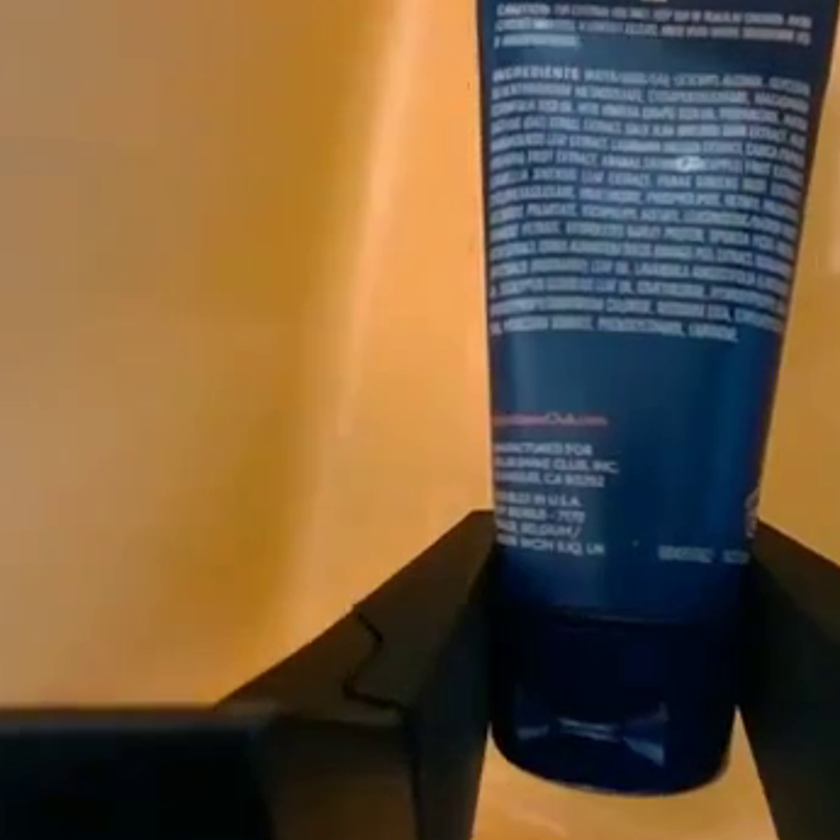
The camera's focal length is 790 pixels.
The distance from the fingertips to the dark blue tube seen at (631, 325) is 42 mm.
